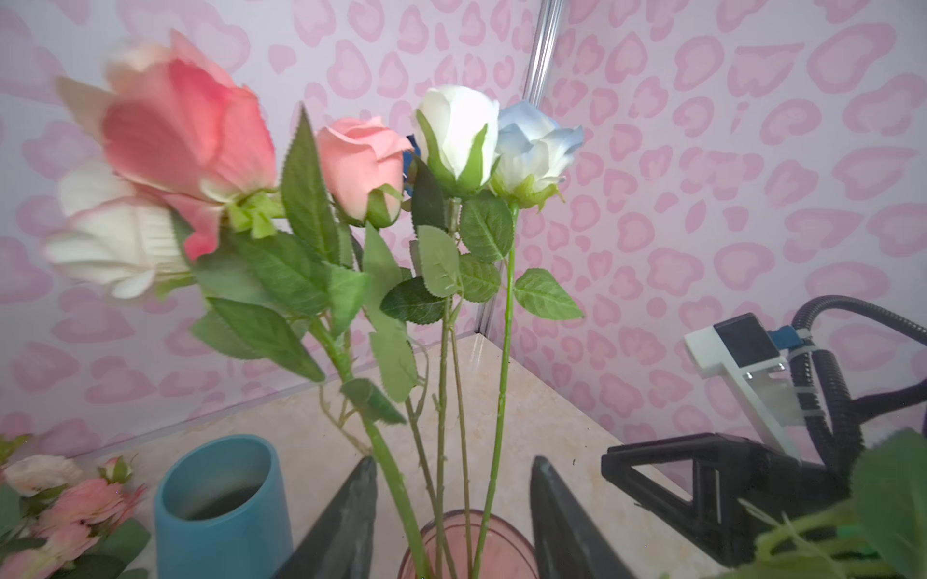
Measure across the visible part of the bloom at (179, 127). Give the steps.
Actual size ~ 5.2 cm
Endpoints: (123, 175), (233, 82)
Size in the image = sqrt((233 - 123)**2 + (175 - 82)**2) = 144 px
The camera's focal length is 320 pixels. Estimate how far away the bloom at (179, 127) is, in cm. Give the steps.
Distance from the camera = focal length * actual size / size in the image = 320 * 5.2 / 144 = 11.6 cm
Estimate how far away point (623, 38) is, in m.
0.59
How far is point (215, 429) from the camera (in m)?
0.51
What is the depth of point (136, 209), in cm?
14.1
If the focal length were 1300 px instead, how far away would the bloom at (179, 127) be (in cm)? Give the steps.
Distance from the camera = focal length * actual size / size in the image = 1300 * 5.2 / 144 = 46.9 cm
